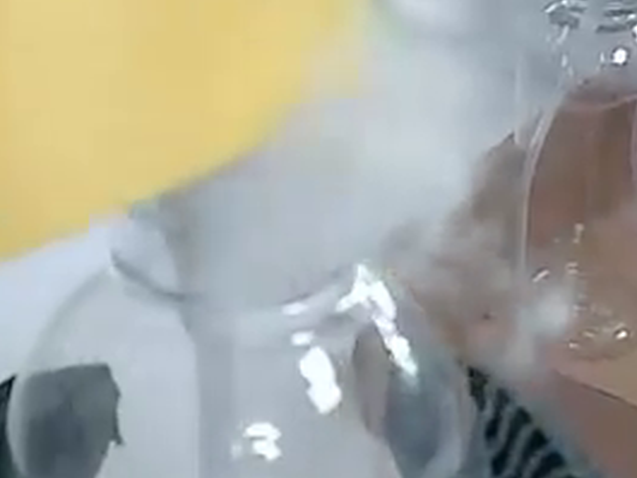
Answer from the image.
**What depth does the camera see the point at x=42, y=409 at, in mm? Leave out the unit.**
108

**how far between the point at x=176, y=342 and the point at x=176, y=332
Give it in mm. Leave out the unit.**
1

**What's the z-distance of the point at x=176, y=301 from the camera, in mm? Leave out the unit.**
102

